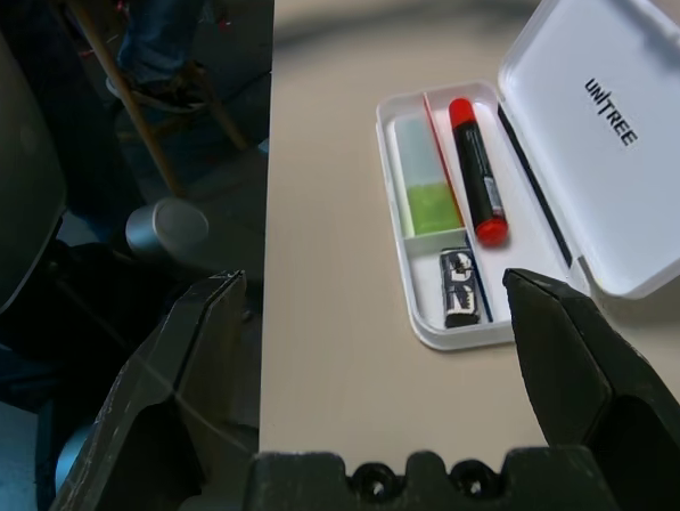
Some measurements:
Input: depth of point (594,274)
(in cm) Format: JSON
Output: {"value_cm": 21.7}
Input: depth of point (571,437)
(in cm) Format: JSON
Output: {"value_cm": 8.8}
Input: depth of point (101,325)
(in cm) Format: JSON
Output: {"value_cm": 39.1}
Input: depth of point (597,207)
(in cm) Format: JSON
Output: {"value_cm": 22.6}
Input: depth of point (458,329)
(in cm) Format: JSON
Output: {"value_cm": 21.7}
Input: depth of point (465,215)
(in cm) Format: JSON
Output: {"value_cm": 26.8}
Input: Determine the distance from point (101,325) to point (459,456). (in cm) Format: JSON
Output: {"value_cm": 32.9}
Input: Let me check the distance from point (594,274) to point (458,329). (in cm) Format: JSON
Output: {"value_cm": 7.2}
